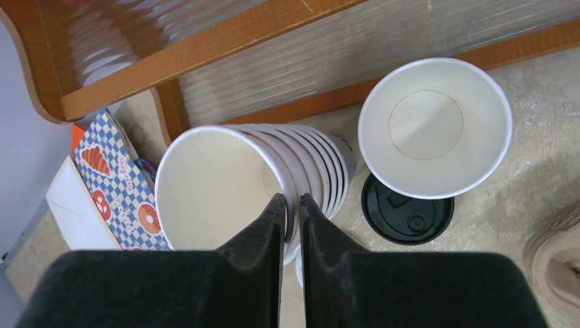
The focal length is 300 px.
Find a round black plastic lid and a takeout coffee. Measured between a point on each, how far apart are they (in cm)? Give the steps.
Round black plastic lid: at (410, 215), depth ≈ 28.5 cm
Takeout coffee: at (434, 126), depth ≈ 26.0 cm
Difference across the image ≈ 8.3 cm
Depth difference = 28.5 - 26.0 = 2.5 cm
Straight-line distance = √(difference across the image² + depth difference²) = √(8.3² + 2.5²) = 8.7 cm
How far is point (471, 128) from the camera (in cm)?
23.7
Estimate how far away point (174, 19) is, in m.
0.36
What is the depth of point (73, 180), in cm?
49.0
